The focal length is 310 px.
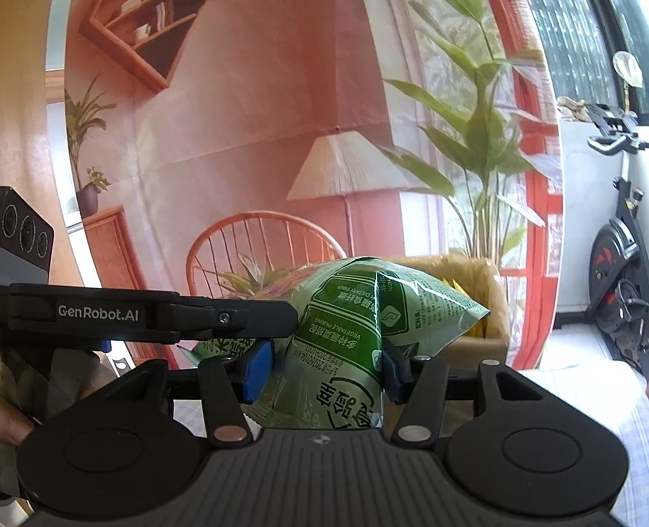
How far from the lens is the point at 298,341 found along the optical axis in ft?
0.432

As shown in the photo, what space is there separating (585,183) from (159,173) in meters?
1.749

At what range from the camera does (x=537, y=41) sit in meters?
0.422

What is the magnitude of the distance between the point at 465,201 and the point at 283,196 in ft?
1.196

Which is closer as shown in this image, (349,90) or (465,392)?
(465,392)

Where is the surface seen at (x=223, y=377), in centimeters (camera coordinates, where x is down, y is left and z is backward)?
(3.2, 2.8, -8.0)

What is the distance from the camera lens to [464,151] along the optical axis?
53.9 centimetres

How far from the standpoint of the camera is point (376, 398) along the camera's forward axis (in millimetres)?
112

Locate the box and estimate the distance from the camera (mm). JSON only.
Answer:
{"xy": [496, 322], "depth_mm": 271}

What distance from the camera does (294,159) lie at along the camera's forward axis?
585 mm

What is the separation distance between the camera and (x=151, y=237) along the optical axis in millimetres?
679

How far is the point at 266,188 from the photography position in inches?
24.08

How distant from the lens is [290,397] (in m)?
0.123

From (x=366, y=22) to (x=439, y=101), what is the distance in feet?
0.704

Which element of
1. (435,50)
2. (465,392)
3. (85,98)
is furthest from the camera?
(85,98)

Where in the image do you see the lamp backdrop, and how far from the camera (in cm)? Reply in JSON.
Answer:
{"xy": [345, 168], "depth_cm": 58.0}

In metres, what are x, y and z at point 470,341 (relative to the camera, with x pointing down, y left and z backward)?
(0.069, -0.130, -0.253)

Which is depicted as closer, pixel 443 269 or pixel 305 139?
pixel 443 269

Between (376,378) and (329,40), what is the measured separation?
61.0 centimetres
